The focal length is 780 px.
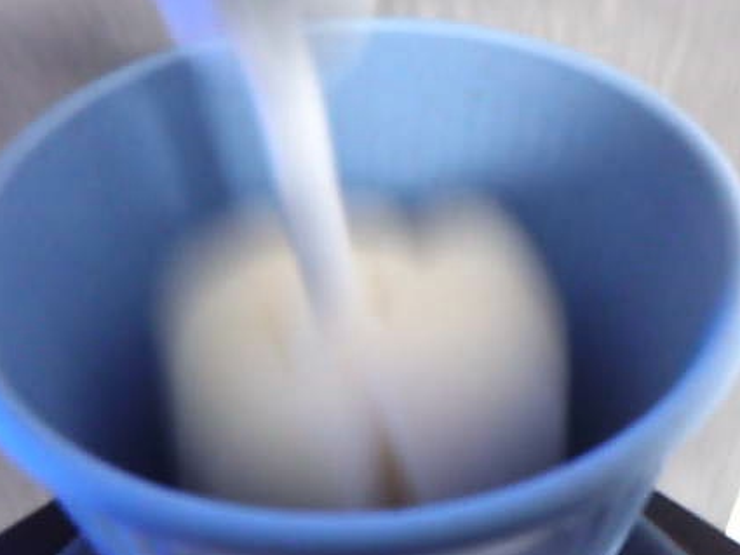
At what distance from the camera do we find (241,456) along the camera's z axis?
10.5 cm

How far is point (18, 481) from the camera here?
0.193m

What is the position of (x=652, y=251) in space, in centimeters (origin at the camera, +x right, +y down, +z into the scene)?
(3.2, -0.3, 9.0)

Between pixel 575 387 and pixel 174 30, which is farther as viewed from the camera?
pixel 174 30

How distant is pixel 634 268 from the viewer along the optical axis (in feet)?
0.308

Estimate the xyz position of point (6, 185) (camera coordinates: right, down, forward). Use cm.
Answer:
(-3.7, -0.9, 8.0)

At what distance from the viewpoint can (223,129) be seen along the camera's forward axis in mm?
109

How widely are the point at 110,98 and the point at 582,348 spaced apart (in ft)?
0.225

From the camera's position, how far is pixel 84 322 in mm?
94

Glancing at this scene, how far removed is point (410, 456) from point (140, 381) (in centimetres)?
3.9

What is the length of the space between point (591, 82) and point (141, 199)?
0.058 m

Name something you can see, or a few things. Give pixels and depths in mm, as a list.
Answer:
- blurred sponge (370, 359): 110 mm

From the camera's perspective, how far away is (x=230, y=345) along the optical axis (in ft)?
0.365

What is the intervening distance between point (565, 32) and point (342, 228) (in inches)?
8.15

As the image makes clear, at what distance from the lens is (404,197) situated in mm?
117

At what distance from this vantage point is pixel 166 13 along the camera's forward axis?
18.0 cm

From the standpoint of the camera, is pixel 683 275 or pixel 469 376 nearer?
pixel 683 275

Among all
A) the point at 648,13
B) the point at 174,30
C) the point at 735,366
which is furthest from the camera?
the point at 648,13
